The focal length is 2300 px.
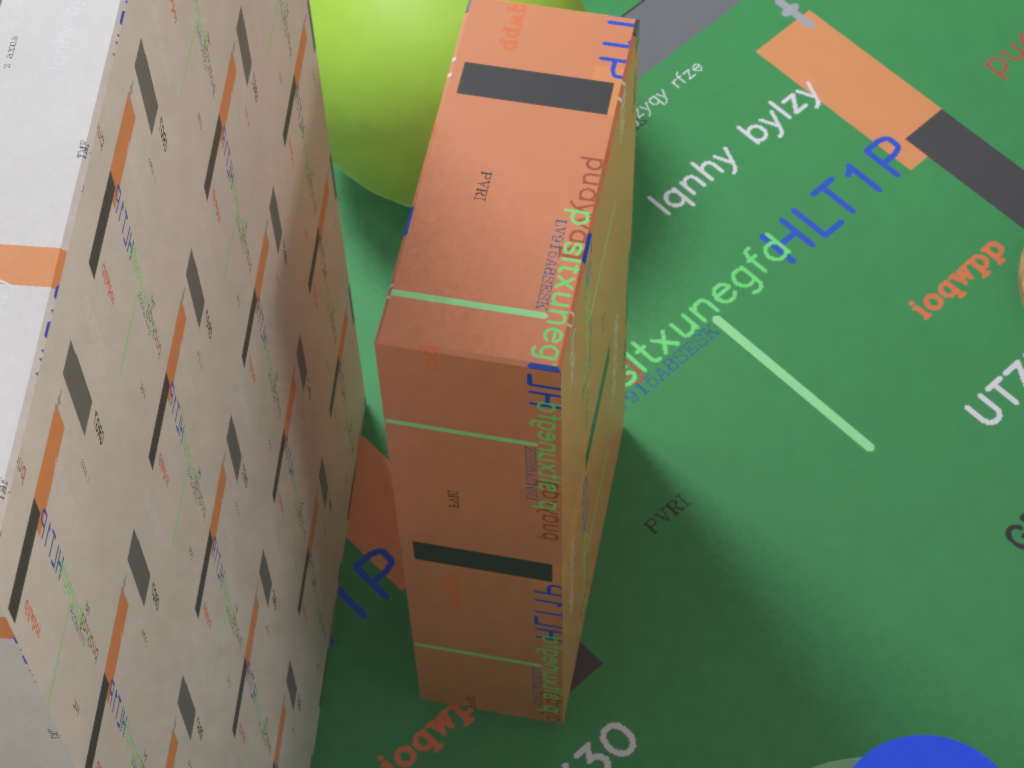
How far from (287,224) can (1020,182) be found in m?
0.265

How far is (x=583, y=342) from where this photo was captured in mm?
469

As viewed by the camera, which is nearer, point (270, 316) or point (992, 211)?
point (270, 316)

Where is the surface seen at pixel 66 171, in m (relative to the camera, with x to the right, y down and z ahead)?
(-0.061, -0.029, 0.314)

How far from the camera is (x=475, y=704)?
57.4cm

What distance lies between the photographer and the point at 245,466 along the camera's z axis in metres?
0.450

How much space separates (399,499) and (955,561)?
0.576 ft

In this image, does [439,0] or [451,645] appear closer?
[451,645]

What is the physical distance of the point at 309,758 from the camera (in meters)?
0.564

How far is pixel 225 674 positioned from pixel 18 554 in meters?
0.154

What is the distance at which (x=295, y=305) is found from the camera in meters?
0.497

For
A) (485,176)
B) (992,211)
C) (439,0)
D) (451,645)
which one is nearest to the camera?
(485,176)

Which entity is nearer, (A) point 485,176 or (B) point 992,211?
(A) point 485,176

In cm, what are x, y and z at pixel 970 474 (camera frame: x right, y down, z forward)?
(12.1, 2.4, 60.9)

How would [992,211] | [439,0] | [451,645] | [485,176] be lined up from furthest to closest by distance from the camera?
1. [992,211]
2. [439,0]
3. [451,645]
4. [485,176]

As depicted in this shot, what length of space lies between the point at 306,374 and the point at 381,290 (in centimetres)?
12.9

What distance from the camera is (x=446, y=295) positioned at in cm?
44.3

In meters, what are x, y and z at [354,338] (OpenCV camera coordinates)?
(-0.041, -0.012, 0.593)

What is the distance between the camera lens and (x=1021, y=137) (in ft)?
2.194

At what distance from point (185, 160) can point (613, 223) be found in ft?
0.457

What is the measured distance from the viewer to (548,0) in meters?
0.612

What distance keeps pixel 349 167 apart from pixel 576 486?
15.7 cm

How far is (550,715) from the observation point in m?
0.570
